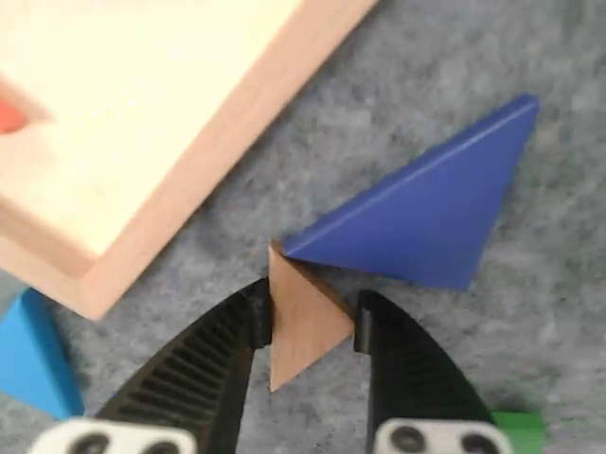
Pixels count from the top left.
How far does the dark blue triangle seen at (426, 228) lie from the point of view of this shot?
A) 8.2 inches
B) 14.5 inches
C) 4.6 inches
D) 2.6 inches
C)

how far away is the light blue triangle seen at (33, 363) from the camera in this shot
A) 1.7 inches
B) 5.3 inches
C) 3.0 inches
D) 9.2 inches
B)

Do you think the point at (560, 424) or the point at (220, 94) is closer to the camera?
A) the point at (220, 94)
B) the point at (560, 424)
A)

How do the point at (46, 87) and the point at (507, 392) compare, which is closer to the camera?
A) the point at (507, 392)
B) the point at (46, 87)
B)

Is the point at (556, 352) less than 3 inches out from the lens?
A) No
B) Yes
A)

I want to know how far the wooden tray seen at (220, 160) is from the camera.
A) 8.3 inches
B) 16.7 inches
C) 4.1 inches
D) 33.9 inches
C)

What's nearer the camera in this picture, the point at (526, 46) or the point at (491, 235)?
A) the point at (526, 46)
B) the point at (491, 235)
A)

